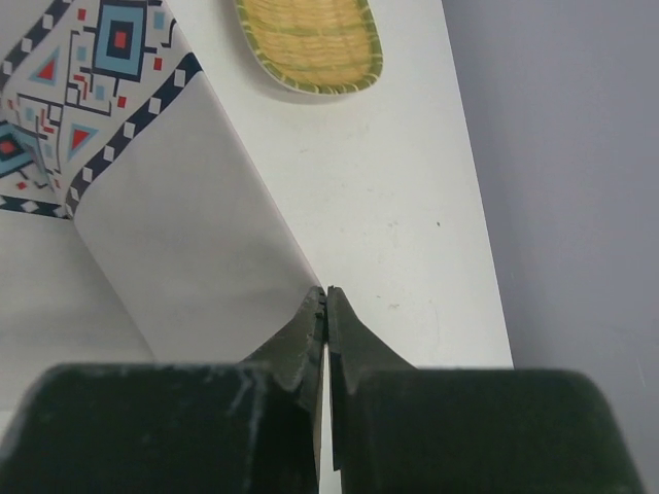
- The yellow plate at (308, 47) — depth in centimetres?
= 42
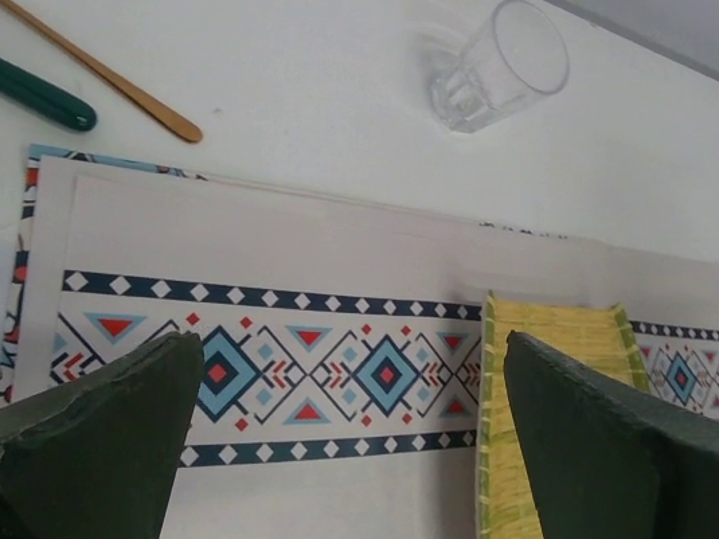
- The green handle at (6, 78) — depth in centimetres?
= 23
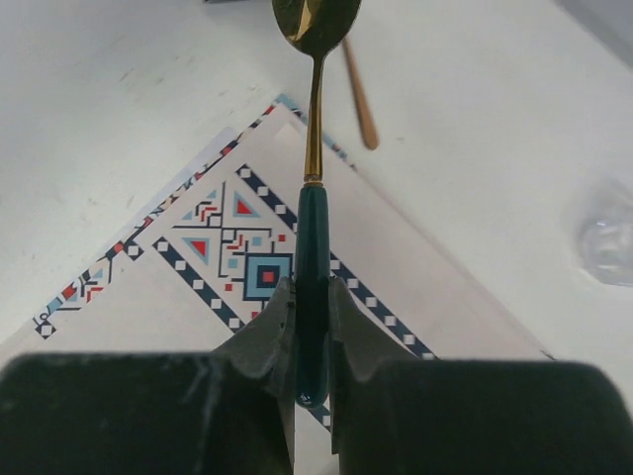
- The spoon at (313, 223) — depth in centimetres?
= 14
